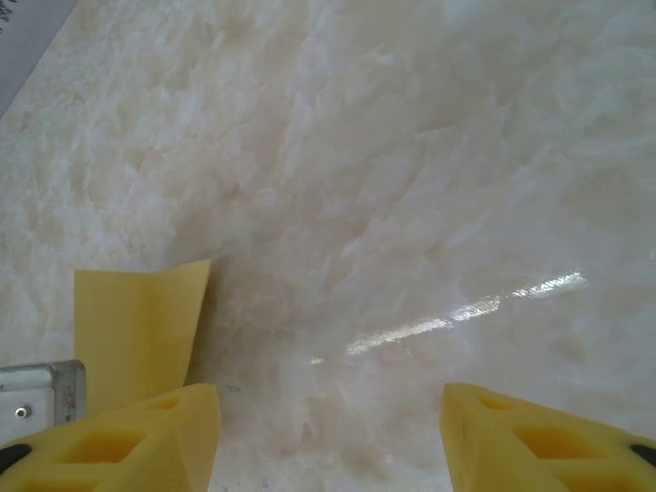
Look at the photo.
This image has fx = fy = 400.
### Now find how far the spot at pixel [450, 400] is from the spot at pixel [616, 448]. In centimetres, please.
3.1 cm

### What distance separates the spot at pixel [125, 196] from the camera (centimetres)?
39.1 cm

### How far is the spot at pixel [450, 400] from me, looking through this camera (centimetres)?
8.6 cm

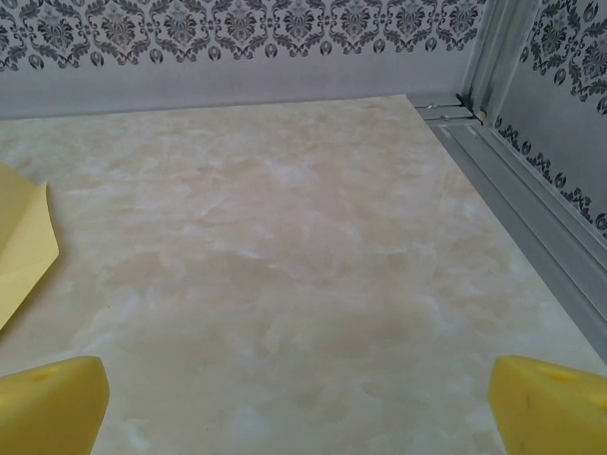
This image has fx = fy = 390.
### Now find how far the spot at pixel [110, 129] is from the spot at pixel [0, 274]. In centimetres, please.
17.6 cm

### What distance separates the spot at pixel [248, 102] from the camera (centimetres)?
42.0 cm

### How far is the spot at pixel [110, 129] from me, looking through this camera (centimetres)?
36.2 cm

